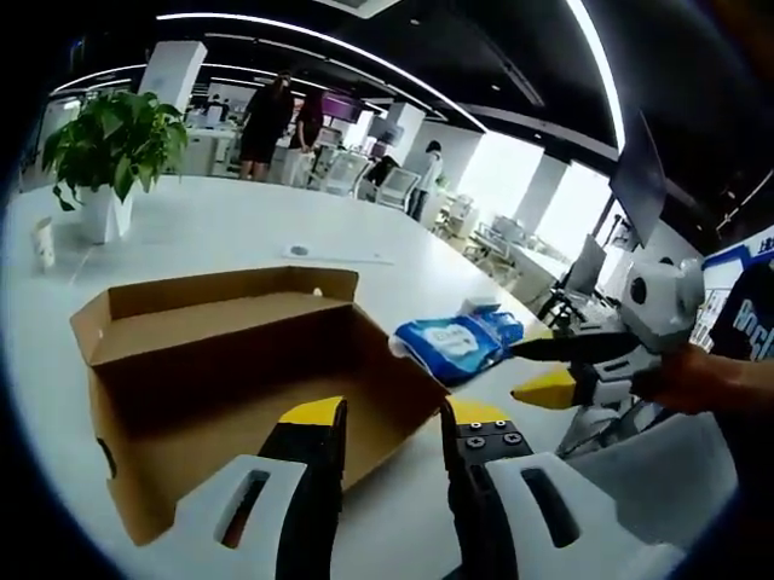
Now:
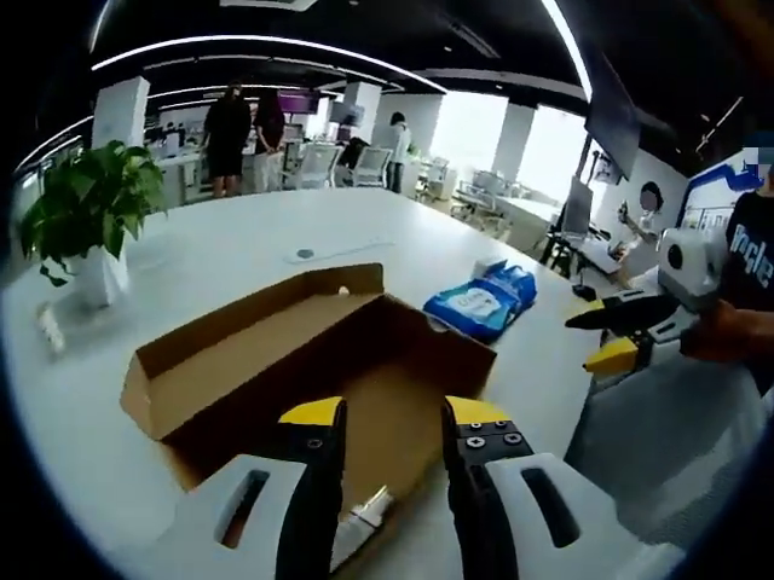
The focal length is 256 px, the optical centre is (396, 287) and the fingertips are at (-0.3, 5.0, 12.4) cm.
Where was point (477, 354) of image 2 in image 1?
[429, 390]
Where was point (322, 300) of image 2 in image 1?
[296, 296]
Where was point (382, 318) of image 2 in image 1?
[345, 328]
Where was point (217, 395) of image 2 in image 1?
[157, 345]
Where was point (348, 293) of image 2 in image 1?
[321, 295]
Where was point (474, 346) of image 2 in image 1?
[428, 380]
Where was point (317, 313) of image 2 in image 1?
[285, 305]
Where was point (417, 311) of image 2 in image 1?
[381, 329]
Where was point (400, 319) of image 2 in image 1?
[361, 333]
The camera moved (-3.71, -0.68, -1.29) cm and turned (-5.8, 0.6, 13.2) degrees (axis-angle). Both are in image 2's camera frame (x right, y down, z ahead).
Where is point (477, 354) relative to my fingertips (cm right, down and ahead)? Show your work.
In image 1: (429, 390)
Lens distortion: small
Corrected for the turn = (429, 390) rotated by (5.8, -0.6, -13.2) degrees = (444, 352)
Parallax in x = 444 - 477 = -33 px
Pixels from centre = 444 - 396 = 48 px
Depth = (focal length · move right - pixels from centre · move ahead) / parallax = (256 · (-3.71) - 48 · (-1.29)) / (-33) = (-949.76 - (-61.92)) / (-33) = -887.84 / (-33) = 26.9 cm
Right of the camera ≈ 9.0 cm
Down from the camera ≈ 7.5 cm
Offset = (right, down, depth) - fingertips = (9.0, 7.5, 26.9) - (-0.3, 5.0, 12.4) = (9.3, 2.5, 14.5) cm
Between the fingers? no
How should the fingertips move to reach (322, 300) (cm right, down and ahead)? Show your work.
In image 1: (296, 296)
Lens distortion: too large to triangulate
Depth ≈ 34.9 cm
Right of the camera ≈ -10.4 cm
Down from the camera ≈ 1.7 cm
Offset = (right, down, depth) - fingertips = (-10.4, 1.7, 34.9) - (-0.3, 5.0, 12.4) = (-10.1, -3.3, 22.5) cm
Between the fingers? no
